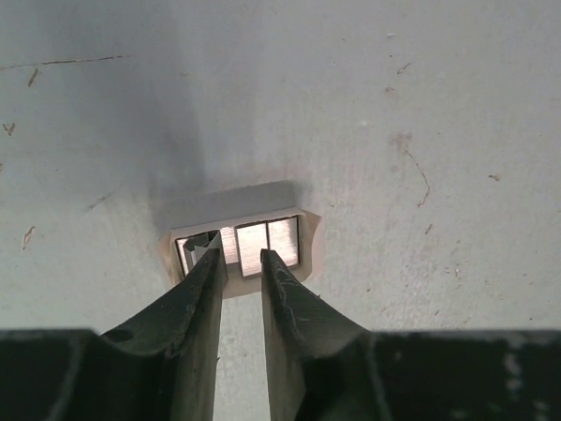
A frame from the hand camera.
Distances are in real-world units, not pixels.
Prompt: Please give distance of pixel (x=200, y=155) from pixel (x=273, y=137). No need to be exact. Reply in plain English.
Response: Estimated: 3 centimetres.

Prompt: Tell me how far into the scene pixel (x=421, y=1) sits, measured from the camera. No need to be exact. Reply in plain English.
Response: Depth: 14 centimetres.

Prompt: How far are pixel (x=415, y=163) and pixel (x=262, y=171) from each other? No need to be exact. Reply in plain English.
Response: Just about 7 centimetres.

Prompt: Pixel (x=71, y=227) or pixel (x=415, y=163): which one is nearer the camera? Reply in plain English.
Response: Pixel (x=71, y=227).

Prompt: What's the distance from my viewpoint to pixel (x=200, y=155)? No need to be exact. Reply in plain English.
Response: Estimated at 15 centimetres.

